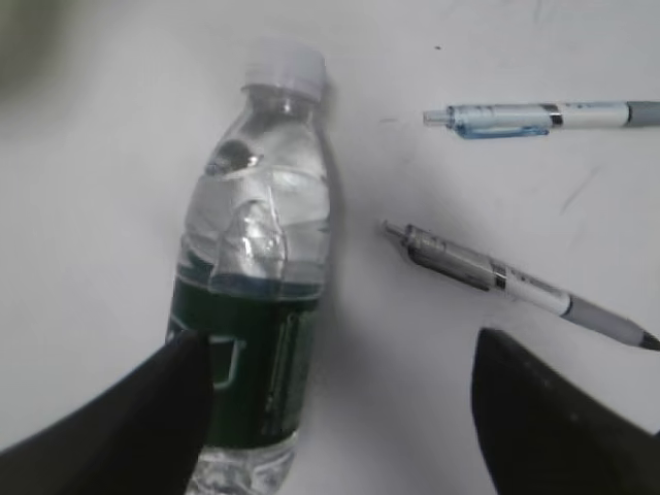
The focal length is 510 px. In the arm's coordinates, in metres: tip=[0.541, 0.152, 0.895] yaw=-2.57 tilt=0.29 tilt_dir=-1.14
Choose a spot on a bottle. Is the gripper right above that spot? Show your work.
Bottle: at (251, 267)
Where the gripper would land: (327, 287)
Offset right in the picture ≈ -0.029 m
Offset up in the picture ≈ 0.012 m
Picture right, in the arm's axes = (cos(yaw), sin(yaw)) = (cos(-2.57), sin(-2.57)) = (-0.841, -0.541)
Picture up, in the arm's axes = (-sin(yaw), cos(yaw)) = (0.541, -0.841)
Move = offset right × picture right + offset up × picture up = -0.029 × (-0.841, -0.541) + 0.012 × (0.541, -0.841) = (0.031, 0.006) m
New position = tip + move = (0.541, 0.152) + (0.031, 0.006) = (0.572, 0.158) m
Length of the move = √(0.031² + 0.006²) = 0.032 m
Lined up (within 0.02 m)? 0.032 ≥ 0.02, so no
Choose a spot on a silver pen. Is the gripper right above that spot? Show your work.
Silver pen: at (472, 121)
Where the gripper would land: (327, 287)
Offset right in the picture ≈ 0.068 m
Offset up in the picture ≈ 0.073 m
Picture right, in the arm's axes = (cos(yaw), sin(yaw)) = (cos(-2.57), sin(-2.57)) = (-0.841, -0.541)
Picture up, in the arm's axes = (-sin(yaw), cos(yaw)) = (0.541, -0.841)
Move = offset right × picture right + offset up × picture up = 0.068 × (-0.841, -0.541) + 0.073 × (0.541, -0.841) = (-0.018, -0.098) m
New position = tip + move = (0.541, 0.152) + (-0.018, -0.098) = (0.523, 0.054) m
Length of the move = √((-0.018)² + (-0.098)²) = 0.100 m
Lined up (within 0.02 m)? 0.100 ≥ 0.02, so no
